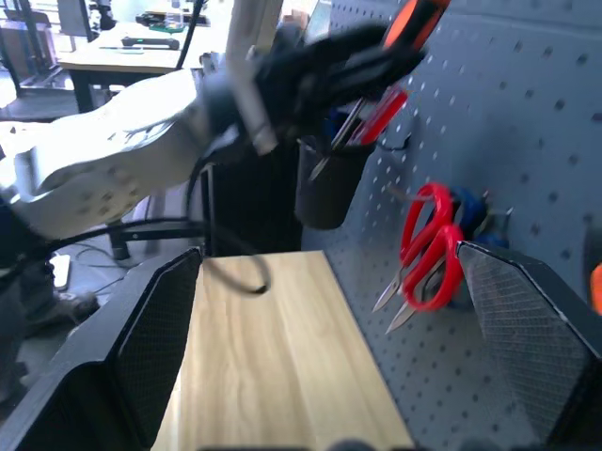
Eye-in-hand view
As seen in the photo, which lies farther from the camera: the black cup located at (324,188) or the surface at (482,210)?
black cup located at (324,188)
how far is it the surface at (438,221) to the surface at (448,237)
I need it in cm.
1.5
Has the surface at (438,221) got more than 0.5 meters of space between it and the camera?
no
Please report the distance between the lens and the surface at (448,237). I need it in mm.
249
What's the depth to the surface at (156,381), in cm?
7.4
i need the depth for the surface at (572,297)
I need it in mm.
70
